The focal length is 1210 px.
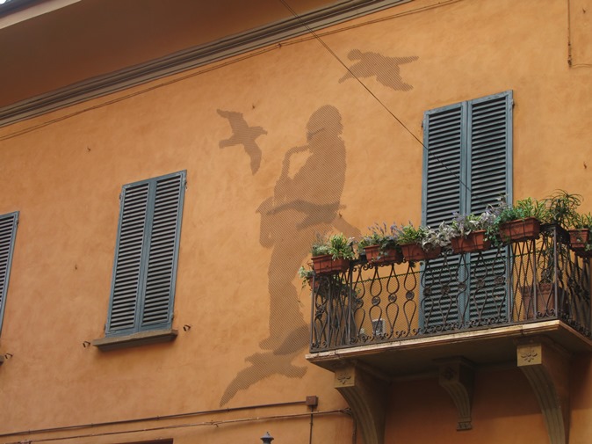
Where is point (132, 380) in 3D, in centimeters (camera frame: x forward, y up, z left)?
(1342, -176, 182)

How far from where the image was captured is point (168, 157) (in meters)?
14.4

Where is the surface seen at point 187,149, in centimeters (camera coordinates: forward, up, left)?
(1428, 86, 128)

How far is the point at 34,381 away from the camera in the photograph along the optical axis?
46.8 feet

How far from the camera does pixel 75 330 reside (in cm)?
1420

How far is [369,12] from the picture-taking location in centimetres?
1337

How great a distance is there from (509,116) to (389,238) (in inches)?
72.5

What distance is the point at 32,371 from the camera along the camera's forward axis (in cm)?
1435

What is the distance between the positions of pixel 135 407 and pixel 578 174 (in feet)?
17.9

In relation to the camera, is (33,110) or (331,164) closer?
(331,164)

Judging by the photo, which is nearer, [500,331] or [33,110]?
[500,331]

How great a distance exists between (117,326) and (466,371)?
4588 mm

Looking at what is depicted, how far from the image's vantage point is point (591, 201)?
36.2ft

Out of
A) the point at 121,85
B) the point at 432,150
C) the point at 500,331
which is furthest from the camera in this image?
the point at 121,85

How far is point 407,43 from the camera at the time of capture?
42.4ft

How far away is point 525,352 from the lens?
1020 cm

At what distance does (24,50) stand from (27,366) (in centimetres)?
415

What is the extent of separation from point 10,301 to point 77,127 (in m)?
2.37

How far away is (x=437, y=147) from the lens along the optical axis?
12.2m

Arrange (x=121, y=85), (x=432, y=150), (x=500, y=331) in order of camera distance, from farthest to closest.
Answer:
(x=121, y=85), (x=432, y=150), (x=500, y=331)

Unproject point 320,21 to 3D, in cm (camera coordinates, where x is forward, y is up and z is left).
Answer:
(1372, 227, -27)

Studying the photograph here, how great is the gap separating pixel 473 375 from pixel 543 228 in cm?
157
